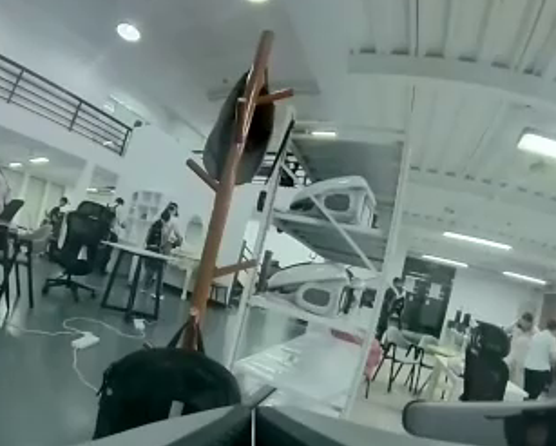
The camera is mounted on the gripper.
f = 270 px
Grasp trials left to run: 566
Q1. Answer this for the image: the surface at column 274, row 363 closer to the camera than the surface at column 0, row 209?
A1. Yep

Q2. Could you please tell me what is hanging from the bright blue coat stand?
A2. The coat stand is actually brown, and a dark item that looks like a bag or cap is hanging from it.

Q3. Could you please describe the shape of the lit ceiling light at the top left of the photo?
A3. Round, like a disc

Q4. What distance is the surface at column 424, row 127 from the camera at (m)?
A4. 2.74

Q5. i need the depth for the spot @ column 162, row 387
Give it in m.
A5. 0.41

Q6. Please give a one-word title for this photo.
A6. Workspace

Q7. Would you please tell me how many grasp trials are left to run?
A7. There are 566 grasp trials left to run.

